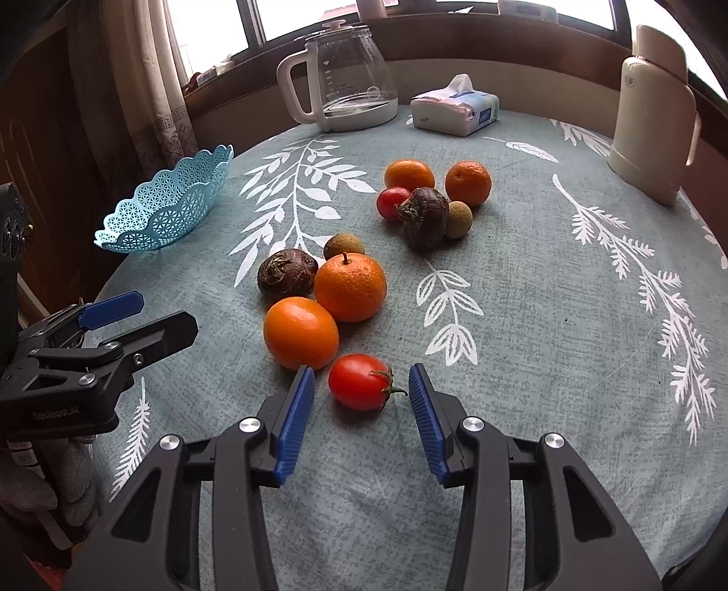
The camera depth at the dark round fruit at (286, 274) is 168 mm.
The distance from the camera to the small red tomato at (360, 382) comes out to 113 mm.
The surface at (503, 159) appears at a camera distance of 250 mm.
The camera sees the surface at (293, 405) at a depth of 91 mm.
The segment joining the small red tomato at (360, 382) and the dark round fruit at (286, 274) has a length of 87 mm.
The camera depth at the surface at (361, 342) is 151 mm.
